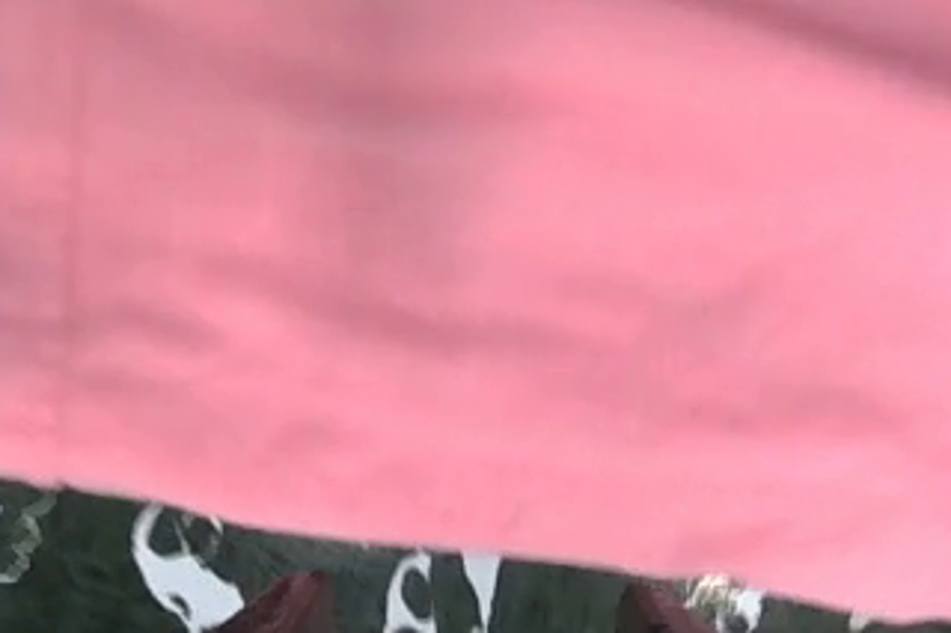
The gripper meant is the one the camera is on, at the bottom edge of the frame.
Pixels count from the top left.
Measured from the fingertips, the pink cloth at <851, 170> is 4.9 in away.
